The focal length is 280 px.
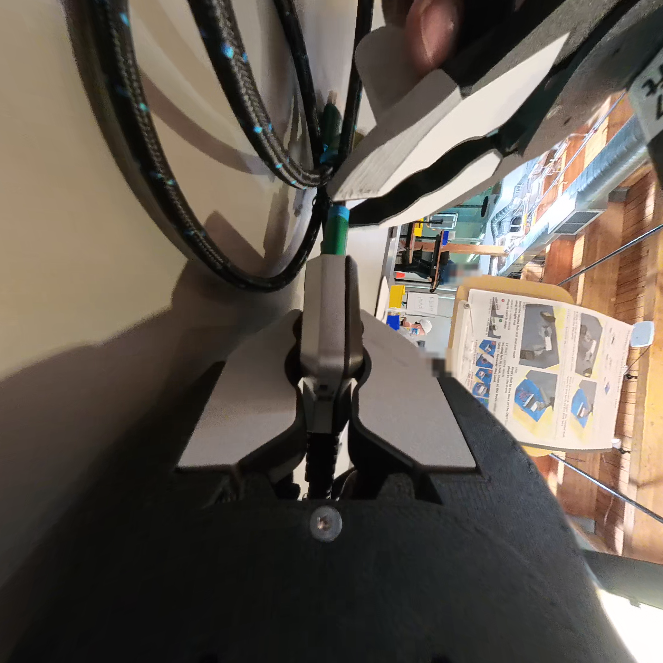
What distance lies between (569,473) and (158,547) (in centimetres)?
527.5

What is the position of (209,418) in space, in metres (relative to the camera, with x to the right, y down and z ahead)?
(-0.033, 0.023, 0.074)

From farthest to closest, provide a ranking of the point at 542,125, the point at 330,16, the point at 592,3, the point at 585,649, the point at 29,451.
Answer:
the point at 330,16 → the point at 542,125 → the point at 592,3 → the point at 29,451 → the point at 585,649

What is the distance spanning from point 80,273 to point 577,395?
0.749m

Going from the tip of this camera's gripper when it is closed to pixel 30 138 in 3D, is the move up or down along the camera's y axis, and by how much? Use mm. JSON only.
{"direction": "up", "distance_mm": 27}

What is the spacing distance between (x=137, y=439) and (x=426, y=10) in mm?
171

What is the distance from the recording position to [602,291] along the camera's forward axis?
3853 mm

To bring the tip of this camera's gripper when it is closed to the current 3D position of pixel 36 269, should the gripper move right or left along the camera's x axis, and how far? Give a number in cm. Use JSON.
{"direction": "left", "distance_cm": 5.7}

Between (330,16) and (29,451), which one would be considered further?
(330,16)

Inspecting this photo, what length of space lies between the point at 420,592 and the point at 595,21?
0.562ft

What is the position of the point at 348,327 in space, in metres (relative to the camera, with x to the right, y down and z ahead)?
(0.005, -0.001, 0.082)

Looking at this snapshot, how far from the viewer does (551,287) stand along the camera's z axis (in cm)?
56.6

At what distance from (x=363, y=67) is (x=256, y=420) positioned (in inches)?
5.63

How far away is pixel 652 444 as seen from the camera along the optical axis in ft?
8.435

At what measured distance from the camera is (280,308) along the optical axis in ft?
0.510

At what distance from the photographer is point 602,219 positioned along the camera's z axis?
3953 mm

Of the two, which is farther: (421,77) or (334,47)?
(334,47)

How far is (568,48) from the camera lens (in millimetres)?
99

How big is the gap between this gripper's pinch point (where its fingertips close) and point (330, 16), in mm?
172

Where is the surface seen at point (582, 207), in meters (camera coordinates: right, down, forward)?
(3.108, -1.534, 3.447)

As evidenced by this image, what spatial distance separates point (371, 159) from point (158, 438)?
0.387 feet

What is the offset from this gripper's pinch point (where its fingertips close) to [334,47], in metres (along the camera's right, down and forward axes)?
(0.003, -0.166, 0.027)

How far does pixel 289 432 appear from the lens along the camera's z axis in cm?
7.1

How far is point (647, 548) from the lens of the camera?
8.237 feet

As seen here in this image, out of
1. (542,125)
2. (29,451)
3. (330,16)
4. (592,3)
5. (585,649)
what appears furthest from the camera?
(330,16)

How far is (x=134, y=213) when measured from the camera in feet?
0.234

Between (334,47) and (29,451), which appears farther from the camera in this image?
(334,47)
